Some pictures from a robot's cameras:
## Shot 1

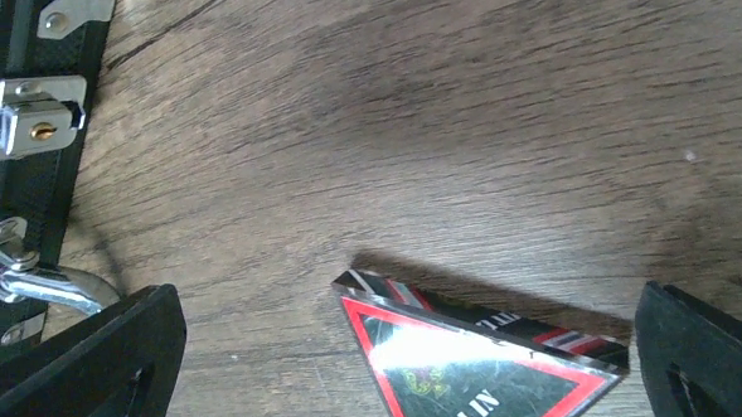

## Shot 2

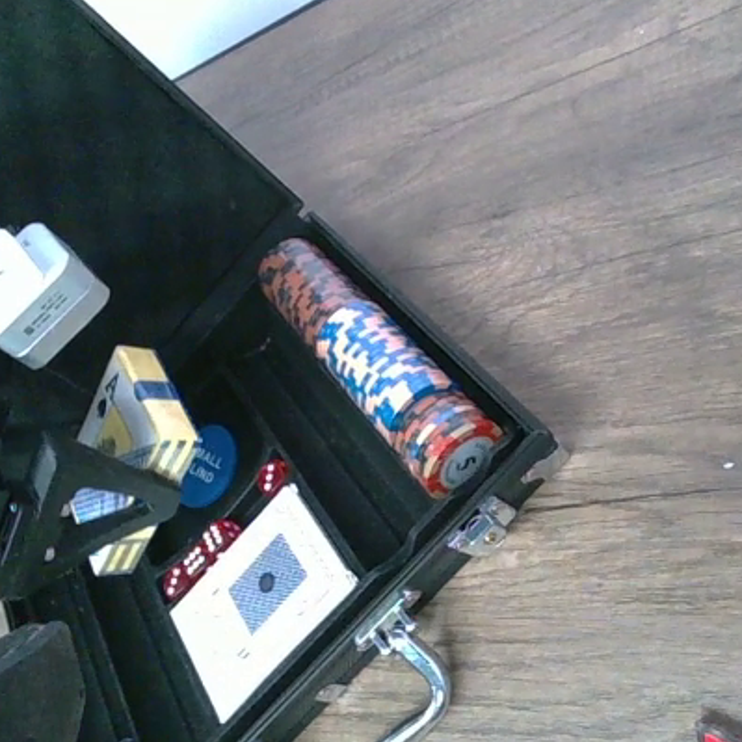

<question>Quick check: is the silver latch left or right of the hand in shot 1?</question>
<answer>Left</answer>
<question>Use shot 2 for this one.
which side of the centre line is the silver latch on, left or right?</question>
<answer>Right</answer>
